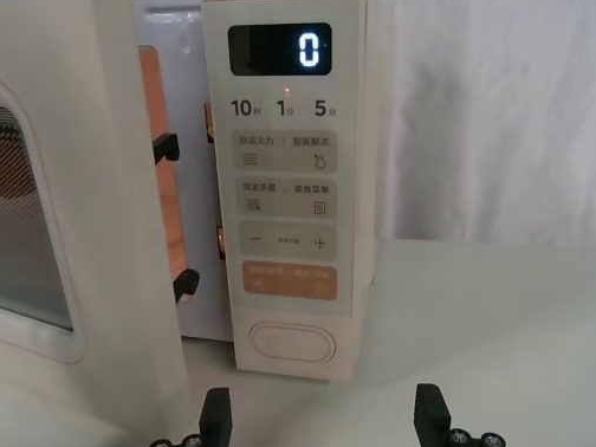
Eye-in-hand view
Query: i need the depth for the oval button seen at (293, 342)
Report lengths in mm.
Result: 302
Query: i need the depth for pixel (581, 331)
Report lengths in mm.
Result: 376
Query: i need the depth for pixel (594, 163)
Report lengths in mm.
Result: 564
